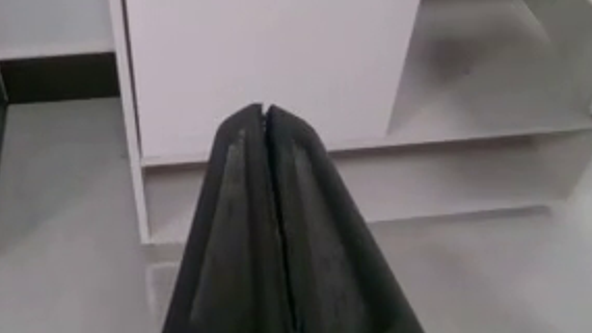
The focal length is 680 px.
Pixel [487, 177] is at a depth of 86.9cm.
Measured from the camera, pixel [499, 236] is 84.8cm away.
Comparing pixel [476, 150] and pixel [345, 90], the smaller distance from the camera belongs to pixel [345, 90].
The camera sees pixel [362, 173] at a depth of 84.9cm.
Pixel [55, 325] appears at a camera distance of 69.4cm.
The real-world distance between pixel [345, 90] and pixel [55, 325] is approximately 38.8cm.
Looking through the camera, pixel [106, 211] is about 80.6cm away.
